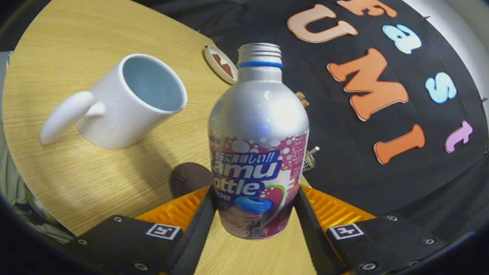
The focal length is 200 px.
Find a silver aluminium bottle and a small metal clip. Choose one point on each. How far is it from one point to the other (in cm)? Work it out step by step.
Silver aluminium bottle: at (257, 126), depth ~ 10.1 cm
Small metal clip: at (310, 157), depth ~ 65.2 cm
Gap in the image plane ~ 24.6 cm
Depth gap = 65.2 - 10.1 = 55.1 cm
Total distance = sqrt(gap in the image plane**2 + depth gap**2) = sqrt(24.6**2 + 55.1**2) = 60.3 cm
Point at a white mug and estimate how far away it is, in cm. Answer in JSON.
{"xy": [126, 101], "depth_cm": 13.2}
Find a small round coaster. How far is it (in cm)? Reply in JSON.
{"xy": [220, 63], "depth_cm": 64.5}
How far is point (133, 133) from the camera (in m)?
0.165
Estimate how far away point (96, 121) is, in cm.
13.4
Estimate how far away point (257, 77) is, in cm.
11.0
